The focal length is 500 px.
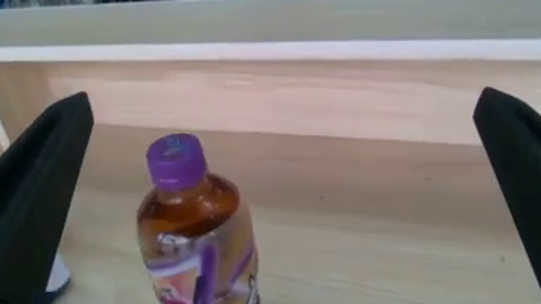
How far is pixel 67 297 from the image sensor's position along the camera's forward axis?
0.40m

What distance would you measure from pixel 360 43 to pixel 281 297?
195mm

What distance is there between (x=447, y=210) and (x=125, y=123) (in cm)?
37.2

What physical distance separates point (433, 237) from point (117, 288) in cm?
25.6

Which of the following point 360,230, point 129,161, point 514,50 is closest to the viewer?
point 514,50

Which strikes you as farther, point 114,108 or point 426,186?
point 114,108

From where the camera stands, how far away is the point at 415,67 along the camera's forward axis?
43.0 centimetres

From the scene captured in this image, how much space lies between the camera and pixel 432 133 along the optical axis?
470 mm

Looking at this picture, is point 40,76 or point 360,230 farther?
point 40,76

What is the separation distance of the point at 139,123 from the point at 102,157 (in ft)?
0.19

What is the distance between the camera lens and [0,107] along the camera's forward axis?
547mm

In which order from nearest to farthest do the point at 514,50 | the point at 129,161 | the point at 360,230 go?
the point at 514,50
the point at 360,230
the point at 129,161

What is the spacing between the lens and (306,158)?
49.7cm

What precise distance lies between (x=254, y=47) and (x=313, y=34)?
0.152 ft

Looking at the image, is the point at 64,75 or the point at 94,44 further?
the point at 64,75

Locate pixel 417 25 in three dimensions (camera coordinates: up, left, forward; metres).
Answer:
(0.093, -0.107, 0.365)

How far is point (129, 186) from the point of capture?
0.51 meters

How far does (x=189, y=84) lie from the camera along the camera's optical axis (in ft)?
1.70

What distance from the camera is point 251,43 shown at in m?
0.37

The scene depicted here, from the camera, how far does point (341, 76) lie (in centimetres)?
46.0

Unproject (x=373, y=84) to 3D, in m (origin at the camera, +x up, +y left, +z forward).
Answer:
(0.062, -0.092, 0.456)

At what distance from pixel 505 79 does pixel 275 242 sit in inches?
9.28

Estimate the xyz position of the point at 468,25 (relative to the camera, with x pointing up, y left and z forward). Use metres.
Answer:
(0.088, -0.136, 0.345)
